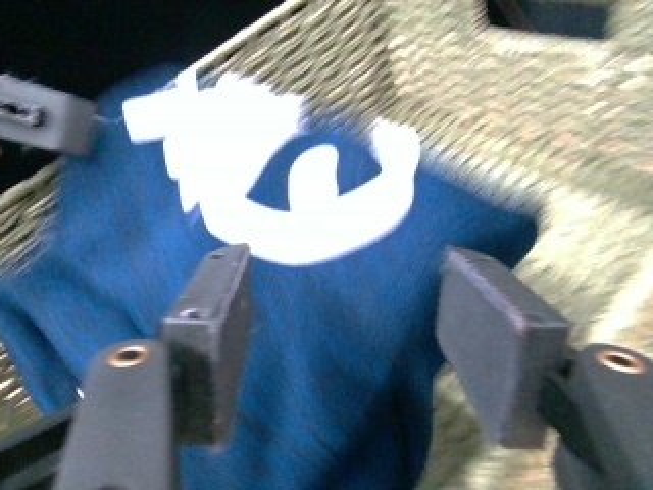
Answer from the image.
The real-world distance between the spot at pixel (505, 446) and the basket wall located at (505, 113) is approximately 288 millimeters.
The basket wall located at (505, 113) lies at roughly 316 millimeters from the camera.
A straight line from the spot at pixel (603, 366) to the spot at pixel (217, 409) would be 61 millimeters long.
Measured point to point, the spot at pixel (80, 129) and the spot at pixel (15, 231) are 89 millimeters apart.
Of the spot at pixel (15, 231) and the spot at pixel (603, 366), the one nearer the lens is the spot at pixel (603, 366).
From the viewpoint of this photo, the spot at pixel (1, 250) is 233 millimeters away.
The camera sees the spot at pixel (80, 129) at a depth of 189 millimeters.
